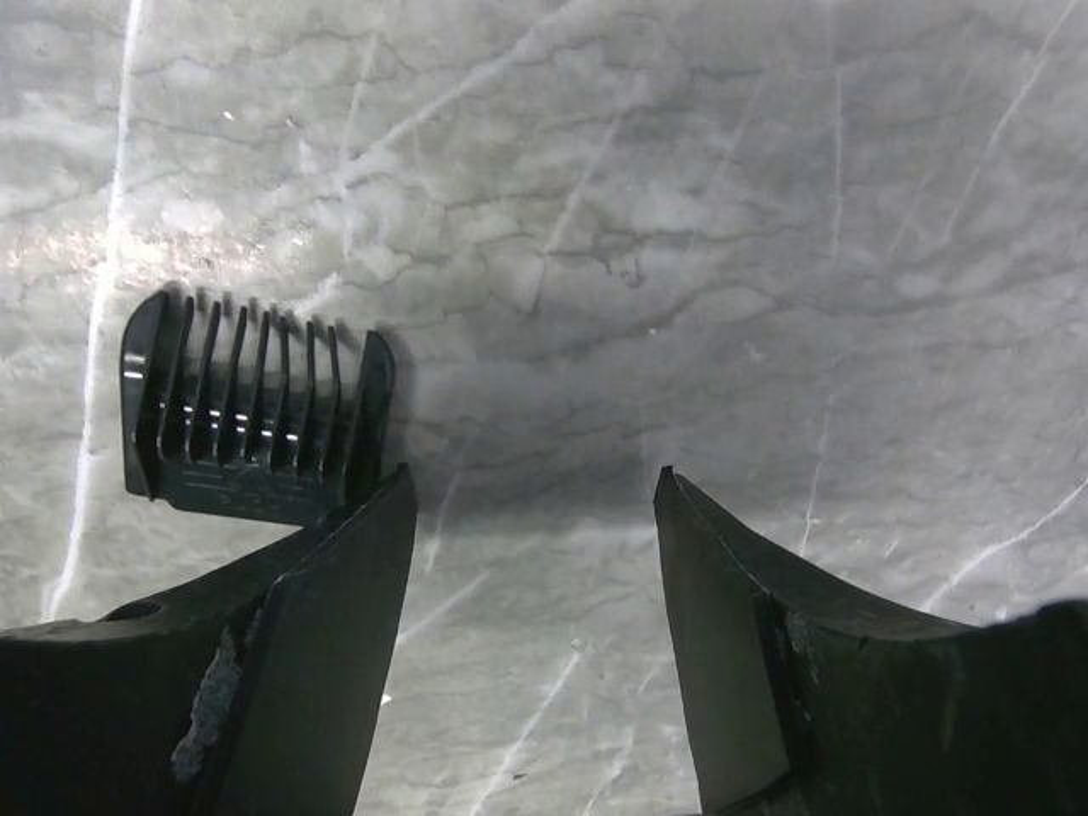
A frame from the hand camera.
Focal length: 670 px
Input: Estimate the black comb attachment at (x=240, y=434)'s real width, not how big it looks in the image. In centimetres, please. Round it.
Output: 5 centimetres
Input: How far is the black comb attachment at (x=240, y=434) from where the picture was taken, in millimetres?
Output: 131 millimetres
